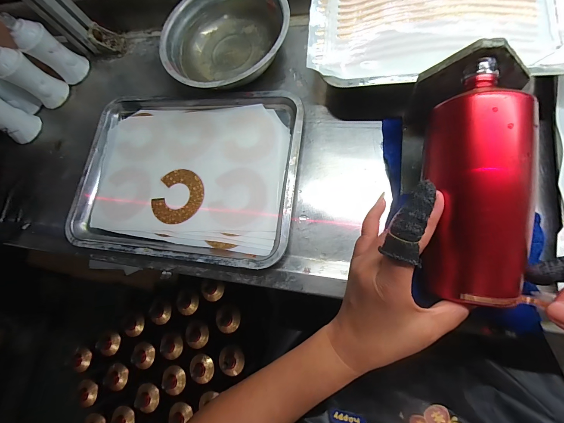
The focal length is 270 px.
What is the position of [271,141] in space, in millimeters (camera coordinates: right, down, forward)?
(-15, -102, 395)

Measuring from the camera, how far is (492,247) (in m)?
0.23

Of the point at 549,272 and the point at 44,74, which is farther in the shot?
the point at 44,74

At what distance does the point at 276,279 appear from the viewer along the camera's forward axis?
343mm

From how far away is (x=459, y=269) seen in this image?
9.12 inches

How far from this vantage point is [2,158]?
1.736 ft

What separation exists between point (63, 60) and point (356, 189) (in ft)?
1.86

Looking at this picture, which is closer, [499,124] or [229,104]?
[499,124]

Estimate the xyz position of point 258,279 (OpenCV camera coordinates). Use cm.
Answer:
(-2.9, 8.7, 34.8)

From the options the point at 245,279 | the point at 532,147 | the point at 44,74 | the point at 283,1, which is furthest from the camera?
the point at 44,74

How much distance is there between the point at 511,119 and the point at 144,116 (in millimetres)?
478

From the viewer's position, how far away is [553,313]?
0.20m

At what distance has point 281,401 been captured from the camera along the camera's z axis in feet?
0.83

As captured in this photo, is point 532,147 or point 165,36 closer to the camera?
point 532,147

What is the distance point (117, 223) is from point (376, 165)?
39.1 cm

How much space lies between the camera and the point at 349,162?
1.232ft

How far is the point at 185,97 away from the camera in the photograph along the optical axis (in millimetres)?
451

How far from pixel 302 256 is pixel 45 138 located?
1.804 feet

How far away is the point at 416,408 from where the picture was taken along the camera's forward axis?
0.821 ft

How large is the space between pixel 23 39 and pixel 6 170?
23.7 cm

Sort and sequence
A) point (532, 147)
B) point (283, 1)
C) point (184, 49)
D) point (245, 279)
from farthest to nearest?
point (184, 49), point (283, 1), point (245, 279), point (532, 147)

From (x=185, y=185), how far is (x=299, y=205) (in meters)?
0.18

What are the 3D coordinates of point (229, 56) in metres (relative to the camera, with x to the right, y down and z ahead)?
(-0.088, -0.259, 0.454)
